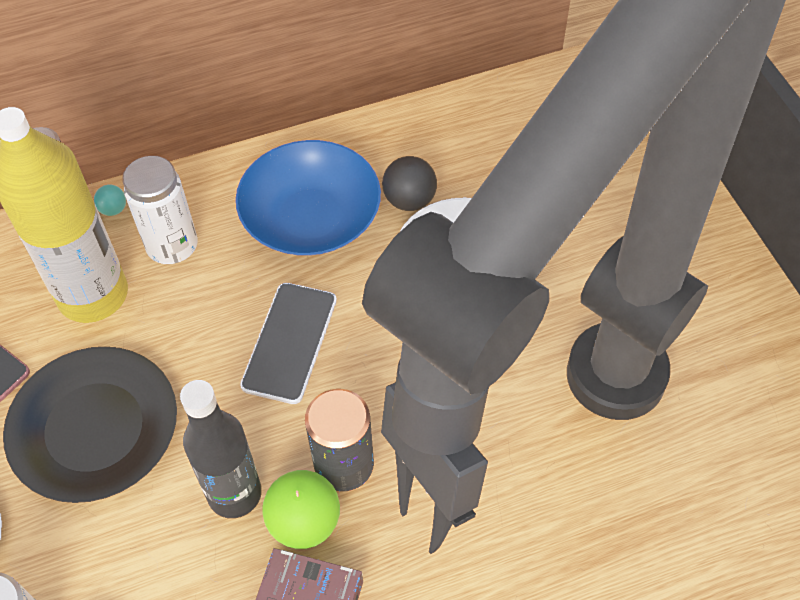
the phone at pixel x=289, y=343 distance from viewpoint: 1.235 m.
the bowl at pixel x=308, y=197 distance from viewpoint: 1.356 m.
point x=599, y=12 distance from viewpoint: 2.656 m.
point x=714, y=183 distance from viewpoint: 0.864 m.
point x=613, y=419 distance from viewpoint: 1.181 m.
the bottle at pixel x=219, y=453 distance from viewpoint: 1.004 m.
